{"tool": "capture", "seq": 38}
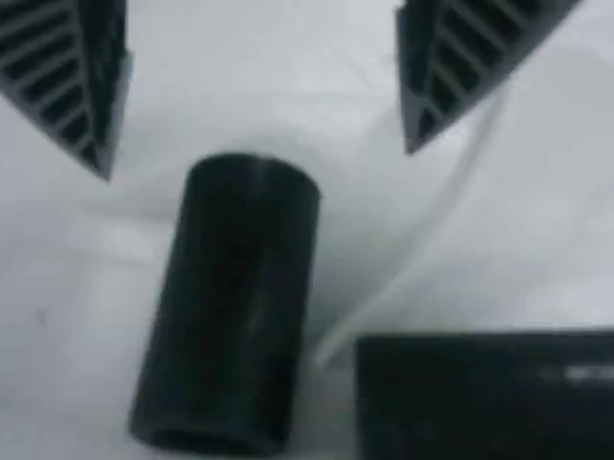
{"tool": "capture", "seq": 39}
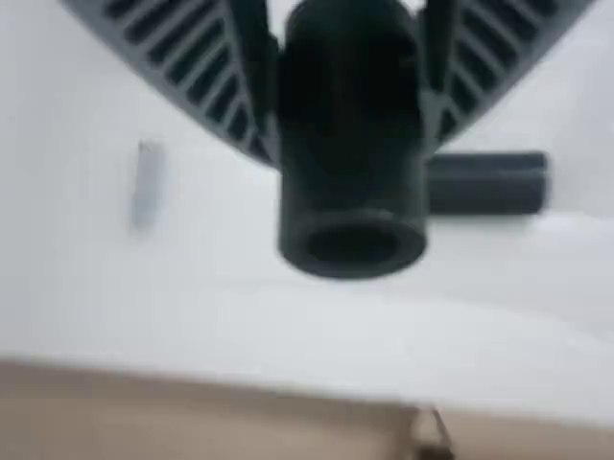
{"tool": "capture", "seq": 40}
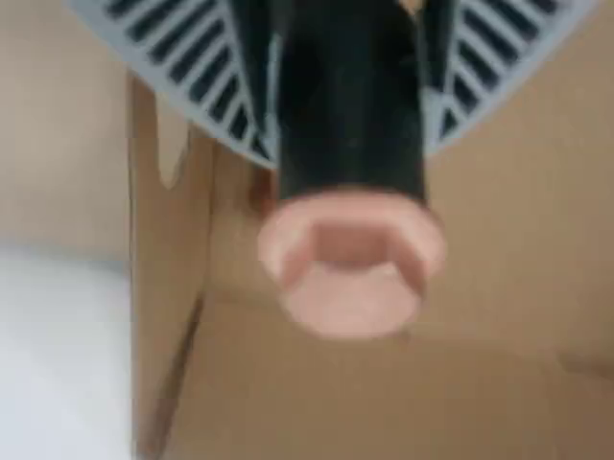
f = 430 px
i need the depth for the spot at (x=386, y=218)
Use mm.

93

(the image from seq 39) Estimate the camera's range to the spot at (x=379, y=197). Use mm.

65

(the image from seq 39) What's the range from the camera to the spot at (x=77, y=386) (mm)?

258

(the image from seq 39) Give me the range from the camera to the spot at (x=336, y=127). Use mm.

69

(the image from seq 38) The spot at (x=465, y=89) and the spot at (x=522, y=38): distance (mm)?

14

